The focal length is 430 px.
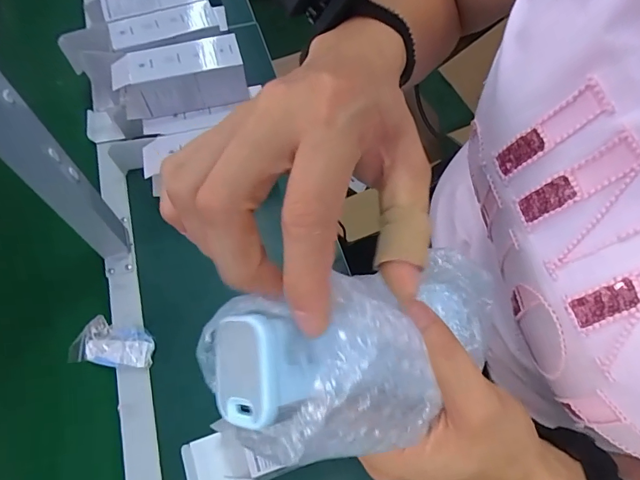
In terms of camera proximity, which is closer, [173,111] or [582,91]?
[582,91]

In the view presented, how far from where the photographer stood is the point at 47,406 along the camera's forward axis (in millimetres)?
745

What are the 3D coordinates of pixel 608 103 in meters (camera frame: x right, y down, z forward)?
(0.114, -0.054, 0.170)

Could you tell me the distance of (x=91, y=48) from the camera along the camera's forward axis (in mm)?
614

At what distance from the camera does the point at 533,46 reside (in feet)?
0.65

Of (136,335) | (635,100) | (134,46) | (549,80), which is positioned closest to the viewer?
(635,100)

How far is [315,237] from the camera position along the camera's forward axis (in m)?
0.14

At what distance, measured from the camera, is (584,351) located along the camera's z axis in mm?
181

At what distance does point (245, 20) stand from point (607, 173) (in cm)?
85.3

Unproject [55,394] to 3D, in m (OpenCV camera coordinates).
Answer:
(-0.462, 0.270, 0.751)

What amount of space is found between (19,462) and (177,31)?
73.9 centimetres

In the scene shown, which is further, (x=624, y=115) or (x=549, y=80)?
(x=549, y=80)

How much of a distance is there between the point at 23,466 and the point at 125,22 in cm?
73.4

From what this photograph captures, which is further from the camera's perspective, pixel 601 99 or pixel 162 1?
pixel 162 1

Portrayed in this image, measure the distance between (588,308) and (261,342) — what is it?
0.446 ft

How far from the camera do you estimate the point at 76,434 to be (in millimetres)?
767

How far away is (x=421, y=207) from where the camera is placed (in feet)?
0.57

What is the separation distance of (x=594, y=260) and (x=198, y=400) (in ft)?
1.81

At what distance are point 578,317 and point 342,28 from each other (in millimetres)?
185

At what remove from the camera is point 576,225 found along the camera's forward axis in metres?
0.19

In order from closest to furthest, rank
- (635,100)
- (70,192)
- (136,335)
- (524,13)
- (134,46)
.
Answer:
(635,100) → (524,13) → (70,192) → (136,335) → (134,46)

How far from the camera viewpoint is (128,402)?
0.55 metres

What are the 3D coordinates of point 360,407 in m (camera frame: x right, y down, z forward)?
(0.014, 0.059, 0.150)
